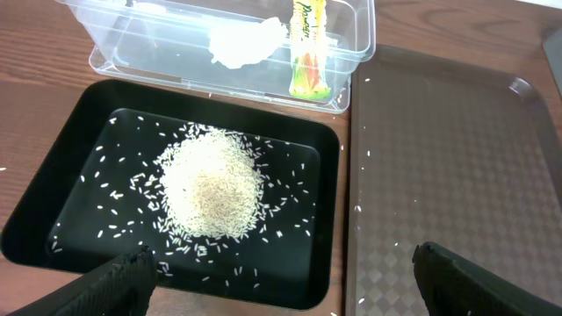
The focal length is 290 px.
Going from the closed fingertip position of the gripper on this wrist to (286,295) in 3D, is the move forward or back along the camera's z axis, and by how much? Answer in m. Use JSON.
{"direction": "forward", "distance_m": 0.177}

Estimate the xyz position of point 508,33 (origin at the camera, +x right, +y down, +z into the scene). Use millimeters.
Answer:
(404, -224, 505)

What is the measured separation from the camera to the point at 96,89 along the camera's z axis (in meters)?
0.294

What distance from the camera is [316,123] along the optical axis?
313 mm

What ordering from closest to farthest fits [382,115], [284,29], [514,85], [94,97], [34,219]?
[34,219] < [94,97] < [284,29] < [382,115] < [514,85]

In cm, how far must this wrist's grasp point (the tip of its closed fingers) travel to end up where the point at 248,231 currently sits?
20.3

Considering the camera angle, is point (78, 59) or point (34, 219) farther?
point (78, 59)

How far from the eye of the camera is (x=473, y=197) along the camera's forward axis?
34.9cm

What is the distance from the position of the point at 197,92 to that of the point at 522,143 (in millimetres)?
450

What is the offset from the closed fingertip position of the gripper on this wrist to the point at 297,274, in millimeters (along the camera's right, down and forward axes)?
(15, 81, 187)

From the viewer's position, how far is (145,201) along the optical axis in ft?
0.944

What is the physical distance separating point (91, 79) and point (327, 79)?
0.284 meters

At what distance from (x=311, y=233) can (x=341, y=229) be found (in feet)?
0.113

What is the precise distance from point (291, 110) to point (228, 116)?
8.4 centimetres

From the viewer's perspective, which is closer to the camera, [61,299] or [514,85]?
[61,299]

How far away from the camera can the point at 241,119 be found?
1.063 ft

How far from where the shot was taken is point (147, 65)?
33.9 cm

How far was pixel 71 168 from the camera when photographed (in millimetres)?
281

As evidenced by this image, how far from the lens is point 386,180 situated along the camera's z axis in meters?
0.341

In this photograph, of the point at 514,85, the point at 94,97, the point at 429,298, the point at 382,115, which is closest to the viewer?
the point at 429,298

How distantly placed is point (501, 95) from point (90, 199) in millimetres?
566

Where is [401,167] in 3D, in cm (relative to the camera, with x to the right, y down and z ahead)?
(14.6, 1.1, 35.2)

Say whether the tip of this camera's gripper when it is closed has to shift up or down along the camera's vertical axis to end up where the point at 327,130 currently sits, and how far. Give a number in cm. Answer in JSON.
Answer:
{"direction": "up", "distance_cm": 6.5}

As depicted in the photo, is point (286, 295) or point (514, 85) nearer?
point (286, 295)

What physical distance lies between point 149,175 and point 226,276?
130 mm

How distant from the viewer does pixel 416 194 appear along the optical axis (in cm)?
33.9

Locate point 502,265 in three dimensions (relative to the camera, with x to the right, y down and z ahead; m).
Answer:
(0.247, 0.120, 0.317)
